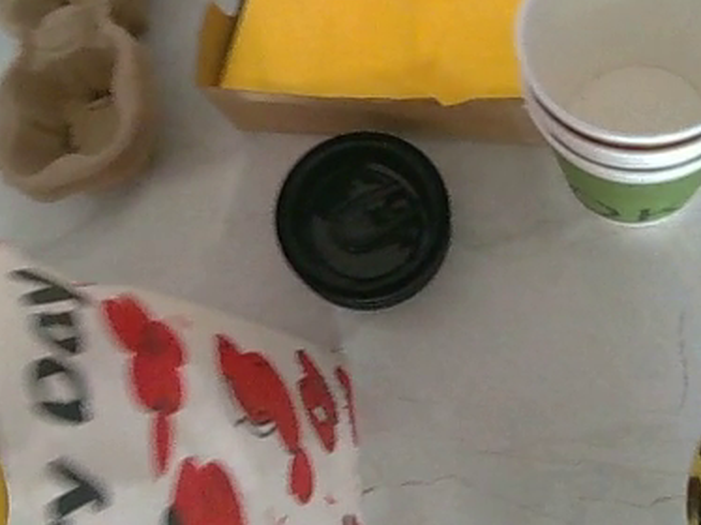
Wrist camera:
Passing an item from the spot of the black lid near x=364, y=220 to the spot of the takeout coffee near x=651, y=83, which image direction does it move: right or left? Answer: right
A tight bounding box around the takeout coffee near x=651, y=83 must grow to also include the black lid near x=364, y=220. Which side edge has to be pushed outward, the left or right one? Answer: left
If this photo were flipped upside down, would the black lid near x=364, y=220 appear below the takeout coffee near x=651, y=83? Answer: no
If this photo were rotated 180 degrees, which would then sit nearer the bottom edge, the takeout coffee near x=651, y=83 or the black lid near x=364, y=220? Answer: the takeout coffee
